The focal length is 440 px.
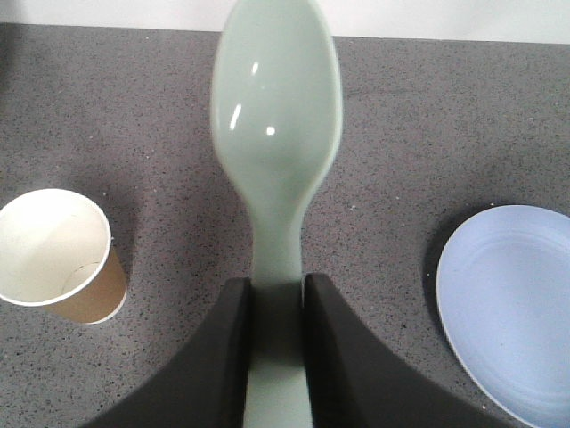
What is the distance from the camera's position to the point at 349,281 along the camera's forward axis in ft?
1.501

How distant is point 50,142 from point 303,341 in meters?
0.489

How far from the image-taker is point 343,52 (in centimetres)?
61.2

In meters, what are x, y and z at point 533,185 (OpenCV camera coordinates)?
(0.307, -0.013, 0.532)

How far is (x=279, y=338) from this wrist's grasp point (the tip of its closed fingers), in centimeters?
1.2

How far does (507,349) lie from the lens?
1.397 feet

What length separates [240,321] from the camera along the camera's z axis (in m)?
0.093

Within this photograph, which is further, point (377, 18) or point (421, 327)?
point (377, 18)

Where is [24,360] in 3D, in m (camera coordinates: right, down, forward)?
(-0.226, 0.148, 0.398)

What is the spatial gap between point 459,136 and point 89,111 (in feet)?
1.496

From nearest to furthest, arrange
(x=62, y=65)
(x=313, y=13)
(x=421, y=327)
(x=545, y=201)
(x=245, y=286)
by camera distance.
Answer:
(x=245, y=286), (x=313, y=13), (x=421, y=327), (x=545, y=201), (x=62, y=65)

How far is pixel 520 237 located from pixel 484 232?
0.140 feet

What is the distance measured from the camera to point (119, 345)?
41.1 cm

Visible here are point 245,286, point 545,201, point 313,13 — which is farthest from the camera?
point 545,201

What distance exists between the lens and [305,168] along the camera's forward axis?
0.434 ft

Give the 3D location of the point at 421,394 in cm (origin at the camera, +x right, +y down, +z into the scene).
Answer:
(2.2, 3.0, 6.7)

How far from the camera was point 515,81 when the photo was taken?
0.613 metres

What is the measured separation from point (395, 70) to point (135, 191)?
37.7 centimetres

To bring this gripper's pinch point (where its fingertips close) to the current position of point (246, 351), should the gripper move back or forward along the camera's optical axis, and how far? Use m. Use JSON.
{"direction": "back", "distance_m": 0.023}

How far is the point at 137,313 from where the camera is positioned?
0.426 metres

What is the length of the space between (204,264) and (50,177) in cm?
20.0

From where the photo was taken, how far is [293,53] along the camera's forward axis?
159 millimetres

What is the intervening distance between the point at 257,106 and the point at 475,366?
1.199 feet

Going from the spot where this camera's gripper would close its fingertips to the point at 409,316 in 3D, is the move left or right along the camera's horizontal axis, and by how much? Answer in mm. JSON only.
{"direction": "right", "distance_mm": 132}

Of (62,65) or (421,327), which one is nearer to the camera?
(421,327)

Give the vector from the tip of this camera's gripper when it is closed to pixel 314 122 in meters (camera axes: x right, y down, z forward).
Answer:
(0.013, -0.055, 0.027)
